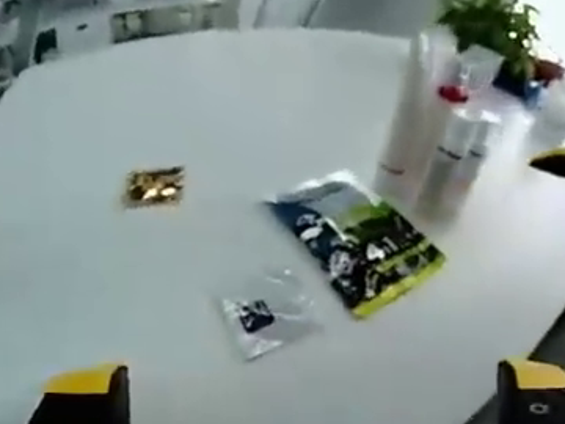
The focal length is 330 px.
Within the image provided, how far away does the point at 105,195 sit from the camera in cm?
32.8

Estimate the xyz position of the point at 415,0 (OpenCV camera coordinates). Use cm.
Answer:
(110.1, -183.4, 227.2)

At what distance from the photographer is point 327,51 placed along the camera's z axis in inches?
34.82

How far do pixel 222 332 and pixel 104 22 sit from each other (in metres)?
2.345

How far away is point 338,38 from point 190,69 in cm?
64.1

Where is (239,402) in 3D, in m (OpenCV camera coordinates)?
(-0.029, 0.122, 0.188)

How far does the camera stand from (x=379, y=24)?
2.665 m

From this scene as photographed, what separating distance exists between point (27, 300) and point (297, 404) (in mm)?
241

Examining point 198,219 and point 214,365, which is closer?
point 214,365

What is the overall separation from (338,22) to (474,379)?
3.522 m

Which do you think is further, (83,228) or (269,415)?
(83,228)

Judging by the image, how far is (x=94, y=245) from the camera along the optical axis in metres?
0.275

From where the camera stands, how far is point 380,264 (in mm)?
283

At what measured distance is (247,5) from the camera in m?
2.331

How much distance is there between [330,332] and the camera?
0.233 m

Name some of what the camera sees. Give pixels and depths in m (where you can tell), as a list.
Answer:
- bottle (459, 153): 0.283 m
- green-and-black sachet (355, 247): 0.295 m
- small clear packet (262, 311)
- tube (411, 124): 0.307 m
- potted plant (490, 21): 0.746 m

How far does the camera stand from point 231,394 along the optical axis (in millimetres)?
191

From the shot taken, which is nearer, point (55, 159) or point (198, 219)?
point (198, 219)
